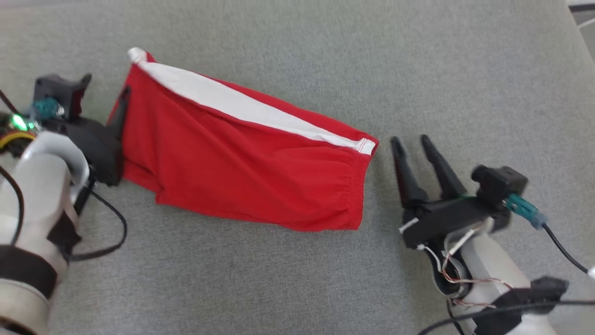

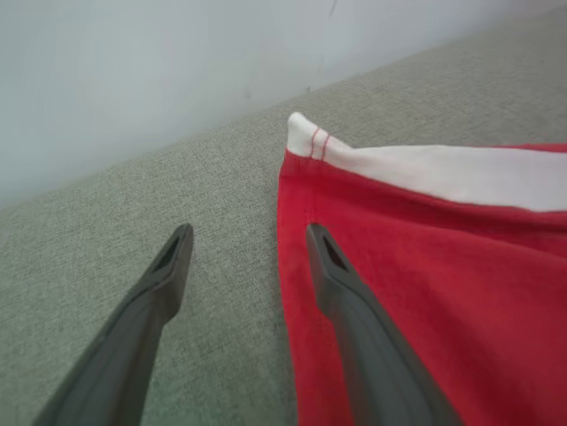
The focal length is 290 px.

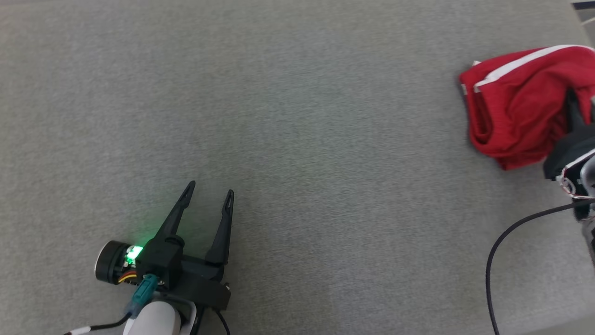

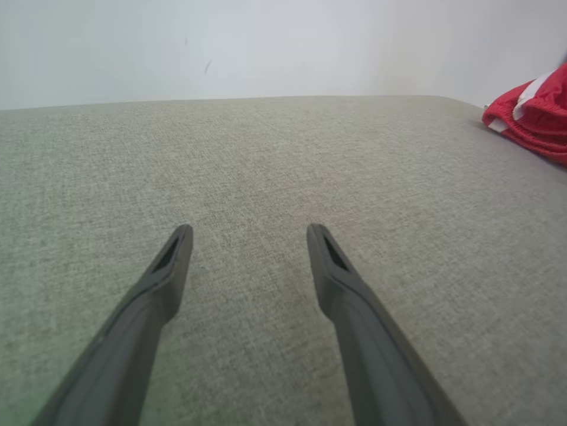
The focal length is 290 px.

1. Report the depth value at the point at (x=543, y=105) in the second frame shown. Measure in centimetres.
21 centimetres
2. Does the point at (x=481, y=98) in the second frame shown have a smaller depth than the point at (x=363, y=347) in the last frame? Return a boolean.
False
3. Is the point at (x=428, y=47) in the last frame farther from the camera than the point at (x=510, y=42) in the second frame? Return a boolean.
True
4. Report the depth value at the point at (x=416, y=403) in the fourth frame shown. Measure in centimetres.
6 centimetres
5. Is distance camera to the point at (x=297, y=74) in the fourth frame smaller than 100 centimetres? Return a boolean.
True
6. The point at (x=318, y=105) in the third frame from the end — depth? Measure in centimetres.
21 centimetres
